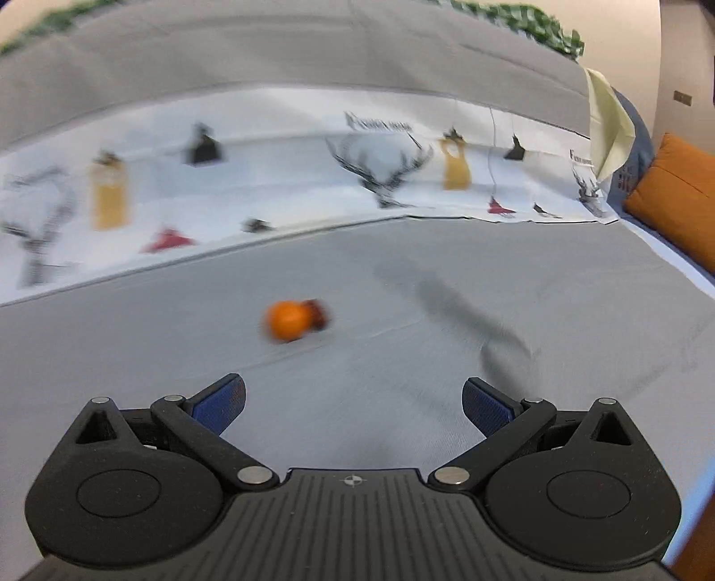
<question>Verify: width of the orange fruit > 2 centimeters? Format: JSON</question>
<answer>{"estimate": true}</answer>
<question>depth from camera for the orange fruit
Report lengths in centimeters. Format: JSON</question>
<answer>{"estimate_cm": 29.4}</answer>
